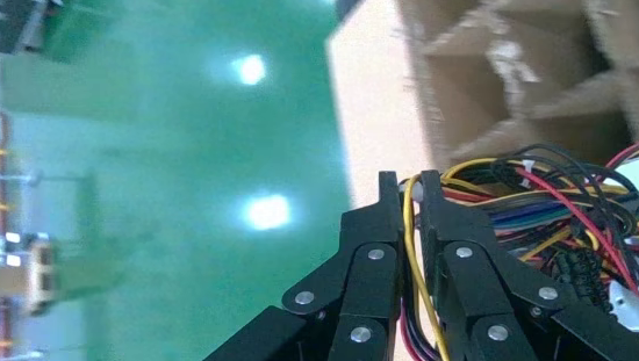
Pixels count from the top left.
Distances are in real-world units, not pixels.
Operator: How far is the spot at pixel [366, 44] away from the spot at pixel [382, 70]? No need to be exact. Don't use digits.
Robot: four centimetres
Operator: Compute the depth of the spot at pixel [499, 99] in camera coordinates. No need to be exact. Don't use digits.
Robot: fifty-two centimetres
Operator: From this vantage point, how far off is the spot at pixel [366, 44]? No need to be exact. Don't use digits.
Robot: fifty-five centimetres
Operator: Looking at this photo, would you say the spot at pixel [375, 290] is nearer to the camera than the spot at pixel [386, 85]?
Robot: yes
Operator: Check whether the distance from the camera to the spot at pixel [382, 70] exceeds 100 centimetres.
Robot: no
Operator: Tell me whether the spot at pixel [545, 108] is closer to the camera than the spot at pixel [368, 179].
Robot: yes
